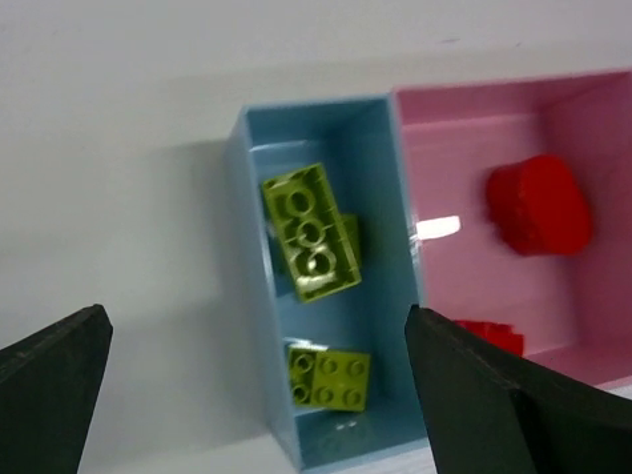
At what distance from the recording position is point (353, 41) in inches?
12.88

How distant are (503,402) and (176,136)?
9.62 inches

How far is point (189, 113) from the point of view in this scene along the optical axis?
0.293 m

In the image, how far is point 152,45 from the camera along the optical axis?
0.290m

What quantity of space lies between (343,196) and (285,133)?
52 mm

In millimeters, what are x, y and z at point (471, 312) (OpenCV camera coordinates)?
(97, 47, 333)

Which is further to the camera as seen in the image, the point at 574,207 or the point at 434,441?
the point at 574,207

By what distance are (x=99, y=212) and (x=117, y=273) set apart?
1.36 inches

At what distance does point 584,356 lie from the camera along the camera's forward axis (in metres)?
0.336

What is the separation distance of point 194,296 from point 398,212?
0.391 ft

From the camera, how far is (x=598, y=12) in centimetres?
38.6

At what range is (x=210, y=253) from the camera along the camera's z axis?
11.42 inches

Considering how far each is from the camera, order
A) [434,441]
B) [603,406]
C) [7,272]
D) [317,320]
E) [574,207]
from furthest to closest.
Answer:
[574,207], [317,320], [7,272], [434,441], [603,406]

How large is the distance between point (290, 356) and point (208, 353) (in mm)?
46

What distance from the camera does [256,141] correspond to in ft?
0.952

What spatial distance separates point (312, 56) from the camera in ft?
1.045

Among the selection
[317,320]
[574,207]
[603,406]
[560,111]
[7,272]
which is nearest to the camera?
[603,406]

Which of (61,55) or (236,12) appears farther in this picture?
(236,12)

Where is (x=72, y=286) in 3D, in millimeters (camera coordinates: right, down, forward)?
(-129, 26, 267)

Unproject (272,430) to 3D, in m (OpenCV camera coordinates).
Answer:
(-0.025, 0.108, 0.287)

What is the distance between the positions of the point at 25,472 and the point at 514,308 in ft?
1.009

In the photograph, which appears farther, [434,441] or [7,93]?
[7,93]

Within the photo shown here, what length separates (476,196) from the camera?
34.1 centimetres
